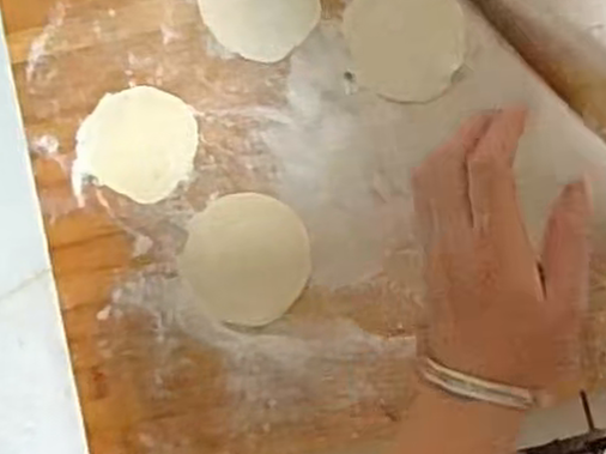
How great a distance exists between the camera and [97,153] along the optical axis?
536 millimetres

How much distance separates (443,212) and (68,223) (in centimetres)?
25.3

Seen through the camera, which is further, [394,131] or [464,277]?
[394,131]

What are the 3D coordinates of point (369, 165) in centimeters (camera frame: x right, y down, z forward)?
(3.9, -3.6, 50.3)

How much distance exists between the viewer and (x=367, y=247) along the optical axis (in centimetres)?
50.8

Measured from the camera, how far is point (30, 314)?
57.5 cm

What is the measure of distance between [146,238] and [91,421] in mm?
112

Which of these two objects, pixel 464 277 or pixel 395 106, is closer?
pixel 464 277

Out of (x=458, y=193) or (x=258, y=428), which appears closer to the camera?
(x=458, y=193)

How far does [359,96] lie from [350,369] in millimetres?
160

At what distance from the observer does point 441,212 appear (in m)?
0.386

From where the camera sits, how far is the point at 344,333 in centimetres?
51.6

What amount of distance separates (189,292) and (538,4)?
0.267m

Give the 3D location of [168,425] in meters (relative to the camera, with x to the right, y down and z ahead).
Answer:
(-0.076, 0.115, 0.538)

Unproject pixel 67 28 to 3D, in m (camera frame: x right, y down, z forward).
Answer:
(-0.139, -0.121, 0.536)

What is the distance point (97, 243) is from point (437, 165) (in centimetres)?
24.0

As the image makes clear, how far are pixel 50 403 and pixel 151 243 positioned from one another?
0.127 meters

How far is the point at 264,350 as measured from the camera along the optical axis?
20.62 inches

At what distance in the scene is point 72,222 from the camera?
541mm

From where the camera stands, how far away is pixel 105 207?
0.537 m

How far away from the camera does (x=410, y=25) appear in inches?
19.30
